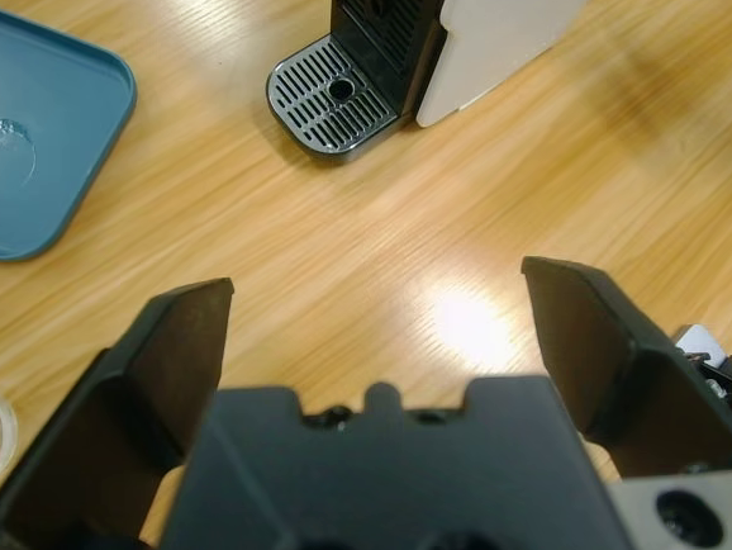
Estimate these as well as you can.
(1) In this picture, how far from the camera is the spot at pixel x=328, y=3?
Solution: 33.7cm
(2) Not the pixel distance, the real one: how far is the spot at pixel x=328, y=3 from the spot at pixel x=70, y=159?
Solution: 23.9cm
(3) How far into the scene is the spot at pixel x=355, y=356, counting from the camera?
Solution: 27.3cm
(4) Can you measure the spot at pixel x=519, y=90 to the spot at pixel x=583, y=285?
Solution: 31.6cm
